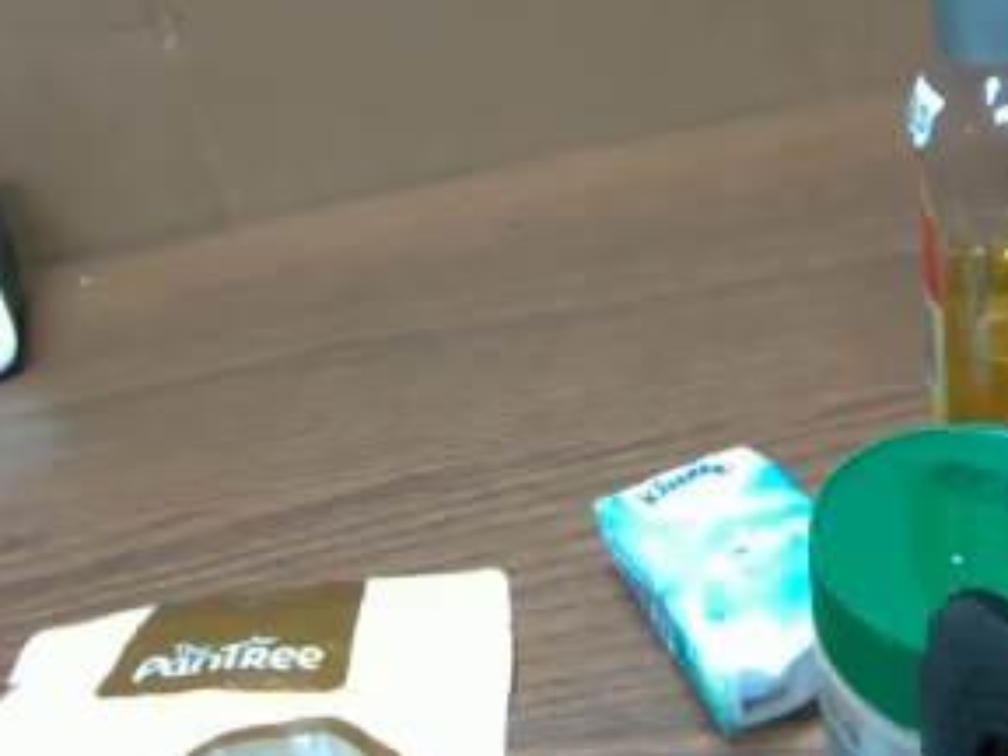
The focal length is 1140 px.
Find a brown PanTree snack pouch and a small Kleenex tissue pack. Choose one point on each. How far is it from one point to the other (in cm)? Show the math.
Brown PanTree snack pouch: pixel (267, 726), depth ≈ 28.7 cm
Small Kleenex tissue pack: pixel (705, 530), depth ≈ 31.1 cm
Difference in the image plane ≈ 12.5 cm
Depth difference = 31.1 - 28.7 = 2.4 cm
Distance = √(difference in the image plane² + depth difference²) = √(12.5² + 2.4²) = 12.7 cm
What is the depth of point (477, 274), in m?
0.533
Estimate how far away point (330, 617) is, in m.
0.334
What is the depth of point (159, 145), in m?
0.641
